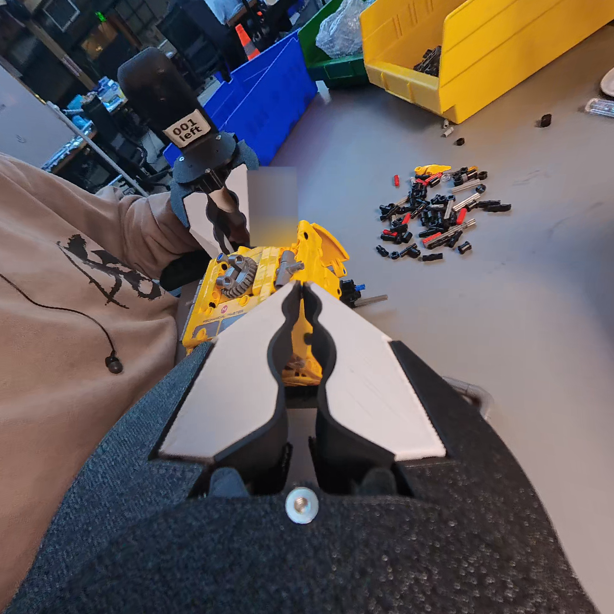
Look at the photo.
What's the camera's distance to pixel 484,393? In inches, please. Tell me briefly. The distance from the camera to pixel 484,393 is 6.9 in.
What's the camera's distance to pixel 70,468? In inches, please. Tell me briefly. The distance from the camera to pixel 70,468 is 10.2 in.
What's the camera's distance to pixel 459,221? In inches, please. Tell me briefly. The distance from the camera to pixel 459,221 is 10.2 in.
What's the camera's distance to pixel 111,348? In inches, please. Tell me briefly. The distance from the camera to pixel 111,348 is 13.0 in.
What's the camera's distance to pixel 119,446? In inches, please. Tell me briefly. The distance from the camera to pixel 119,446 is 2.5 in.
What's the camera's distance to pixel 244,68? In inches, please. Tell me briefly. The distance from the camera to pixel 244,68 is 26.4 in.
